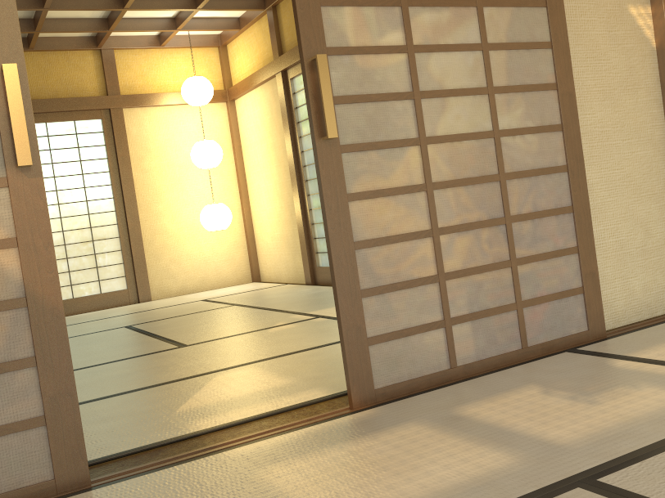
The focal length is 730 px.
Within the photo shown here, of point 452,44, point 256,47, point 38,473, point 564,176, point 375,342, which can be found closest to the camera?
point 38,473

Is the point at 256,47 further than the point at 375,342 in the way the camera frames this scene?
Yes

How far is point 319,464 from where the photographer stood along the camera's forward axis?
83.4 inches

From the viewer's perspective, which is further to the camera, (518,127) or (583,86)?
(583,86)

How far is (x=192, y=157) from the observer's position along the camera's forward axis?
8.02 metres

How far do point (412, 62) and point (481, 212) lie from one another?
67cm

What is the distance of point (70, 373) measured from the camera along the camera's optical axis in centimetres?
220

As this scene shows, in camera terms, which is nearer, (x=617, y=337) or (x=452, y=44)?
(x=452, y=44)

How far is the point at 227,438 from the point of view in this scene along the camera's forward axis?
2539mm

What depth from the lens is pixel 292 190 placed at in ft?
25.0

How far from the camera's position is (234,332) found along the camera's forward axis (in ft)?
16.2

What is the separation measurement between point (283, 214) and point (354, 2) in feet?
17.7

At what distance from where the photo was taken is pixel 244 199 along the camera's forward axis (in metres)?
8.81

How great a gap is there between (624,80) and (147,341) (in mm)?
3455

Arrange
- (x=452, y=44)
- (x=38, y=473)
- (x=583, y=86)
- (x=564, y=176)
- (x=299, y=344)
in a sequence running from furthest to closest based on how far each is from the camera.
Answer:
(x=299, y=344) > (x=583, y=86) > (x=564, y=176) > (x=452, y=44) > (x=38, y=473)

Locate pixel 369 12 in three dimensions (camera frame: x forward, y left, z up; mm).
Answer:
(2739, -141, 895)

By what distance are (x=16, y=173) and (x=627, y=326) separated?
2698 millimetres

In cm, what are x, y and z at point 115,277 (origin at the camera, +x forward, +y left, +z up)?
(815, 244, -32)

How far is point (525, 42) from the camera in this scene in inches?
122

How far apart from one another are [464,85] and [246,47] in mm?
5754

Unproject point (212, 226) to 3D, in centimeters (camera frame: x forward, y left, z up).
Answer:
(803, 133, 25)

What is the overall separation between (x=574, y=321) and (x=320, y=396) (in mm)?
1175

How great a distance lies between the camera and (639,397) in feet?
7.68
